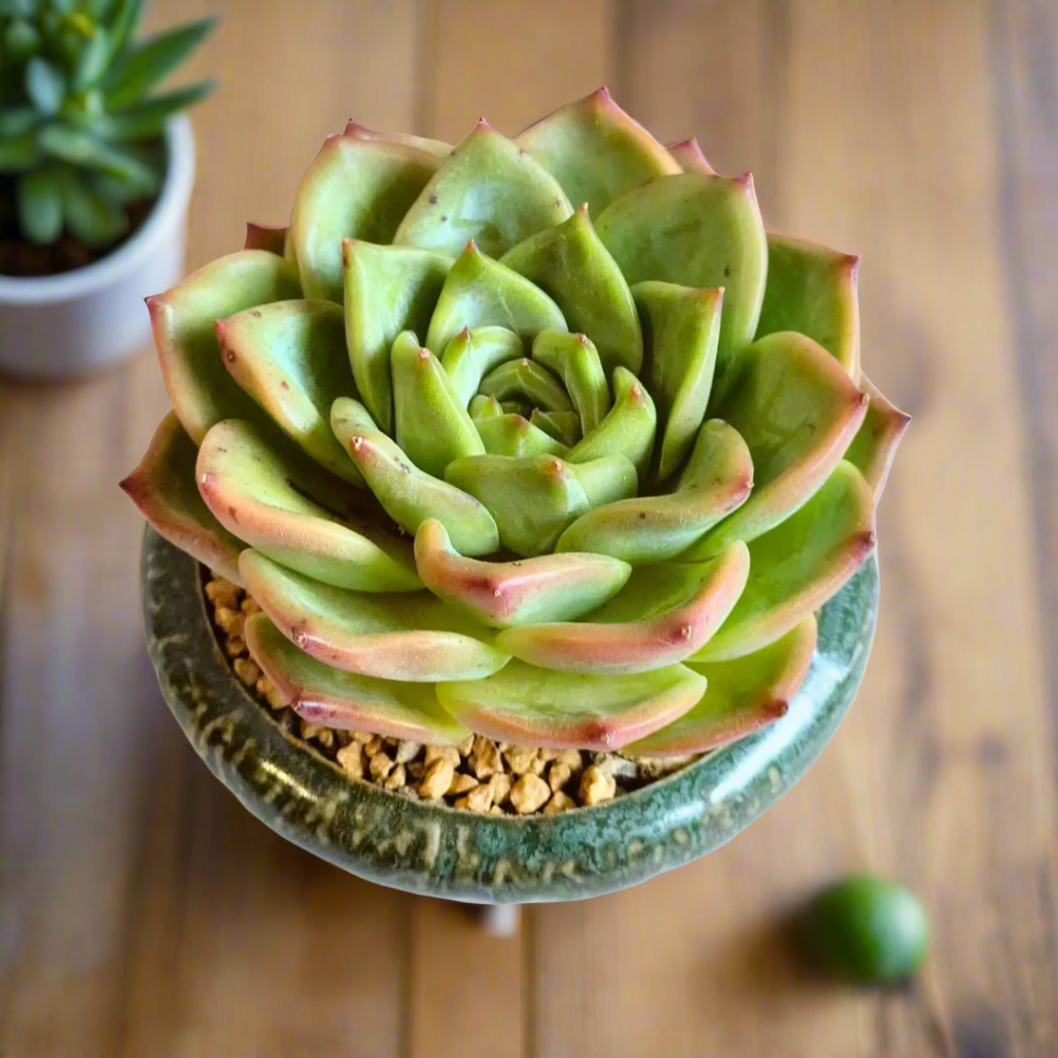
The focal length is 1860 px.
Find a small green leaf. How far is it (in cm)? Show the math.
Pixel: (153, 113)
Edges: (105, 134), (216, 84)
Apparent size = √((216 − 105)² + (134 − 84)²) = 122 px
Actual size ≈ 2.6 cm
Depth = focal length × actual size ÷ apparent size = 1860 × 2.6 ÷ 122 = 39.6 cm
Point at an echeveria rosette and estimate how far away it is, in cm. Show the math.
Pixel: (526, 438)
Edges: (172, 391), (880, 491)
Apparent size = √((880 − 172)² + (491 − 391)²) = 715 px
Actual size ≈ 10.7 cm
Depth = focal length × actual size ÷ apparent size = 1860 × 10.7 ÷ 715 = 27.8 cm
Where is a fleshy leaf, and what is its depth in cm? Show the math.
Pixel: (572, 706)
Edges: (445, 708), (699, 697)
Apparent size = √((699 − 445)² + (708 − 697)²) = 254 px
Actual size ≈ 3.6 cm
Depth = focal length × actual size ÷ apparent size = 1860 × 3.6 ÷ 254 = 26.4 cm
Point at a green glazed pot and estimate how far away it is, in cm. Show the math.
Pixel: (466, 836)
Edges: (190, 741), (788, 788)
Apparent size = √((788 − 190)² + (788 − 741)²) = 600 px
Actual size ≈ 9.3 cm
Depth = focal length × actual size ÷ apparent size = 1860 × 9.3 ÷ 600 = 28.8 cm
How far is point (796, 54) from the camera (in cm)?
46.6
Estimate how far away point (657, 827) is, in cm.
28.6
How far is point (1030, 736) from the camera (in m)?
0.408
